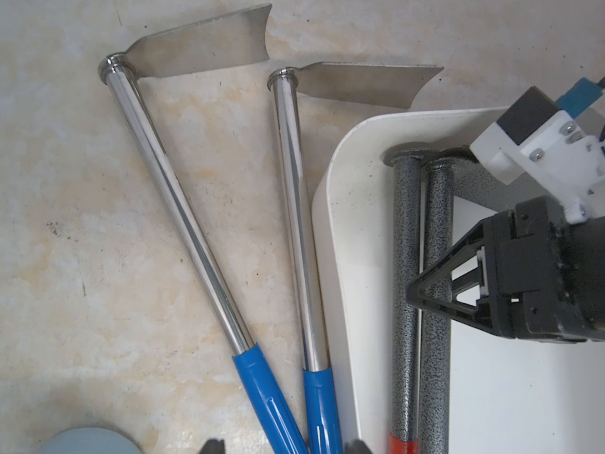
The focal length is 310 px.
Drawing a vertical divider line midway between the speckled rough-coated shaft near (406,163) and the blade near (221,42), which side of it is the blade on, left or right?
left
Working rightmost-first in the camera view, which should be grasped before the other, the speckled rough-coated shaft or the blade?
the speckled rough-coated shaft
